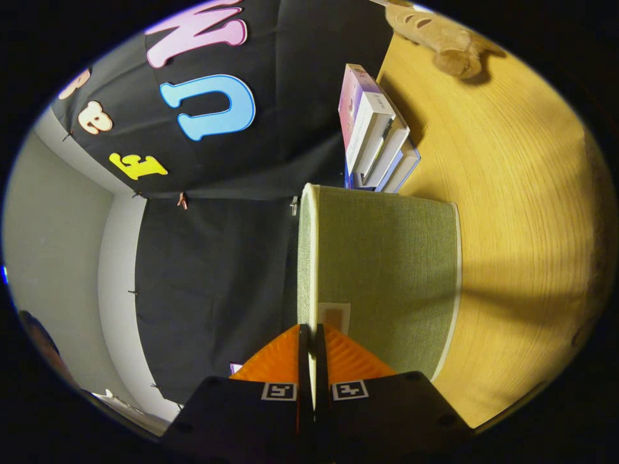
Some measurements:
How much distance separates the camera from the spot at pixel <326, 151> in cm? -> The camera is 86.1 cm from the spot at pixel <326, 151>.
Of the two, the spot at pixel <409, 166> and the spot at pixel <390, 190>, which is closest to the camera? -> The spot at pixel <409, 166>, I think.
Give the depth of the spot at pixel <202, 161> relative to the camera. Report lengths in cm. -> The camera is 87.2 cm from the spot at pixel <202, 161>.
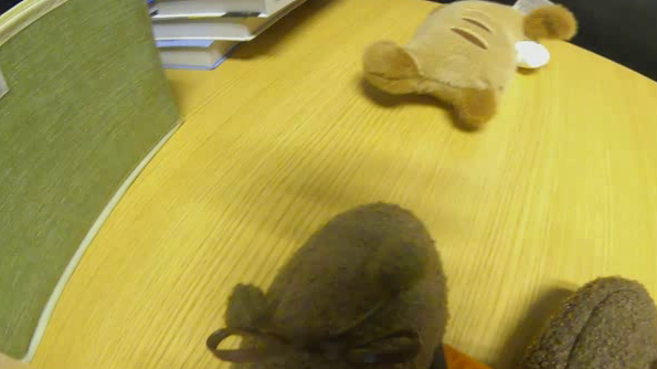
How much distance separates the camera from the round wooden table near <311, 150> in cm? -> The camera is 27.6 cm from the round wooden table near <311, 150>.
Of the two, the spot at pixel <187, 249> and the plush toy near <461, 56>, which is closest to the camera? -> The spot at pixel <187, 249>, I think.
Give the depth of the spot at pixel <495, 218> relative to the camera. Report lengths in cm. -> The camera is 22.1 cm from the spot at pixel <495, 218>.
